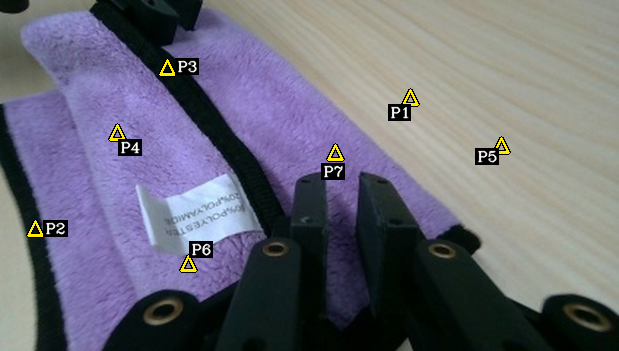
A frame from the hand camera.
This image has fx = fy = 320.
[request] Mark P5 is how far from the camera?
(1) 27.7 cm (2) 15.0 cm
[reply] 2
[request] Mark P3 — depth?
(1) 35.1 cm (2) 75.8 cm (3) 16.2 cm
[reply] 3
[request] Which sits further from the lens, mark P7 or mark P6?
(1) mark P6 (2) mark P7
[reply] 2
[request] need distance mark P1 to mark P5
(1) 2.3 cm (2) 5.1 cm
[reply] 2
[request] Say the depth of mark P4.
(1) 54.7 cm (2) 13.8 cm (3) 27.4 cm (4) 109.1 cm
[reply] 2
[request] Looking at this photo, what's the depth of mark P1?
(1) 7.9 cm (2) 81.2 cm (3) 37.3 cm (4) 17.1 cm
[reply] 4
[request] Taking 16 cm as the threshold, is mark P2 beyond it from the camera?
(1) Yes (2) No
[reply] 2
